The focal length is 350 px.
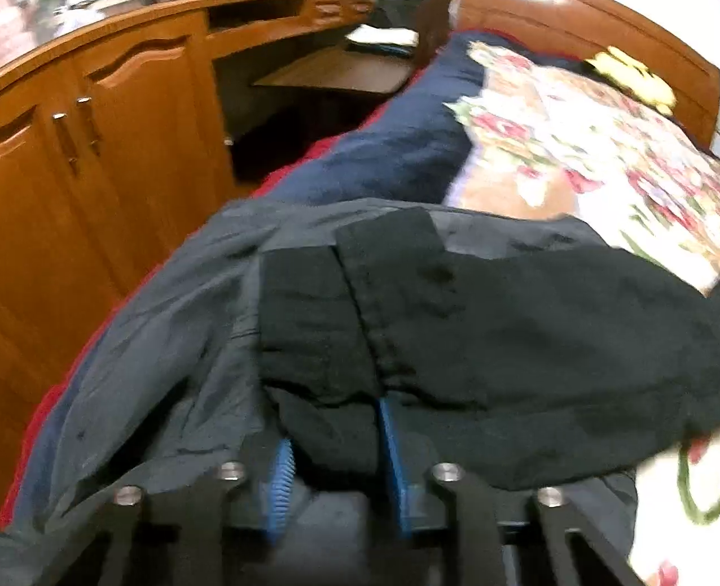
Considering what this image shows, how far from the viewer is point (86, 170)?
1.391 ft

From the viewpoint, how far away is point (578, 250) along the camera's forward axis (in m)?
0.154

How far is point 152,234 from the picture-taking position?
641 mm

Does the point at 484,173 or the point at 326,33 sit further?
the point at 326,33

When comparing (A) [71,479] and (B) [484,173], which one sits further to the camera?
(B) [484,173]

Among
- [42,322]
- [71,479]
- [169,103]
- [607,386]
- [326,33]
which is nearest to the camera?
[71,479]

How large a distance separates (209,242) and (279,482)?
134mm

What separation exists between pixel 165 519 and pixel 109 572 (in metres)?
0.020

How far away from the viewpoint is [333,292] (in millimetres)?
134

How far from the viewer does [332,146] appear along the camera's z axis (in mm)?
352

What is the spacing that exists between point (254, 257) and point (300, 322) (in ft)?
0.157

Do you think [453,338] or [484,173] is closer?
[453,338]

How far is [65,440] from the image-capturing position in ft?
0.304

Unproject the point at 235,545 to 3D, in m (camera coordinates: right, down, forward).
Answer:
(-0.026, 0.053, 0.056)

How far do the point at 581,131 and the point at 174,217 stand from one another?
873mm

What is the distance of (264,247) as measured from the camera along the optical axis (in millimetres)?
162

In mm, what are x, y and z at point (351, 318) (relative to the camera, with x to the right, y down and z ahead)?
(-3, 9, 127)

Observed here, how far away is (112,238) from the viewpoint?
54.0 cm

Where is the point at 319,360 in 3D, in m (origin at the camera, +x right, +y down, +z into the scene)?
(-0.014, 0.023, 0.116)

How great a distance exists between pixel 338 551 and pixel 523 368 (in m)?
0.092

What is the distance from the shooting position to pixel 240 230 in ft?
0.572

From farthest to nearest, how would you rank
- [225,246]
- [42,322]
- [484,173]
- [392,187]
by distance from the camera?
[42,322] → [484,173] → [392,187] → [225,246]

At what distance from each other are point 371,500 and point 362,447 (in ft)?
0.062
